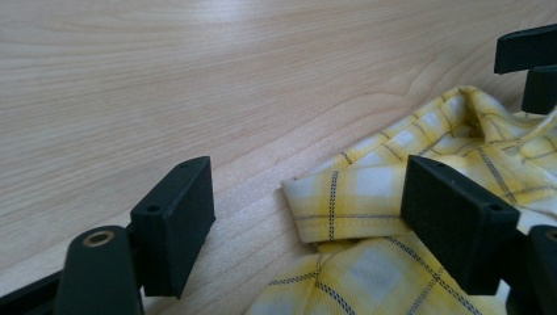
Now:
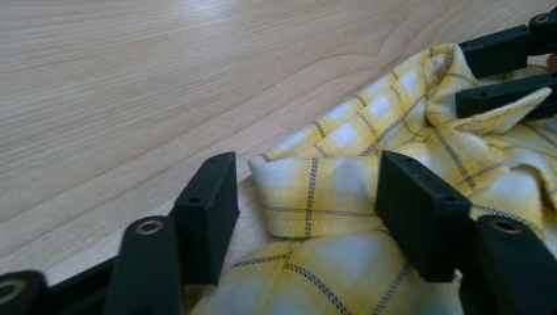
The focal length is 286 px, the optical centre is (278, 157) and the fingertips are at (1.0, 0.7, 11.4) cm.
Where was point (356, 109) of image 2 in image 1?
[381, 141]
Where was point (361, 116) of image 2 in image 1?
[386, 146]
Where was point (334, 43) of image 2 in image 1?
[367, 81]
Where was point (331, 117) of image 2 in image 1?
[357, 148]
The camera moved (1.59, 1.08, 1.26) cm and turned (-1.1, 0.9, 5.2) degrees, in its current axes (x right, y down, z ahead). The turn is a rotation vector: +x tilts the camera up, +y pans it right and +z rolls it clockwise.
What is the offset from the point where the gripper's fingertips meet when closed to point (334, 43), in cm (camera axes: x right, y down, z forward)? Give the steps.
In image 1: (367, 81)
Lens distortion: small
With the camera's turn undone = (367, 81) rotated by (1.1, -0.9, -5.2) degrees = (355, 68)
Disparity in y = 68 − 43 = 25 px
Pixels from centre = 68 − 157 = -89 px
Depth = (focal length × move down − pixels from centre × move ahead) / disparity = (286 × 1.08 − (-89) × 1.26) / 25 = (308.88 − (-112.14)) / 25 = 421.02 / 25 = 16.8 cm
Right of the camera = (x − centre x) × depth / focal length = (334 − 278) × 16.8 / 286 = 3.3 cm
Down from the camera = (y − centre y) × depth / focal length = (43 − 157) × 16.8 / 286 = -6.7 cm
Offset = (right, down, depth) − fingertips = (3.3, -6.7, 16.8) − (1.0, 0.7, 11.4) = (2.3, -7.4, 5.4) cm
Between the fingers? no
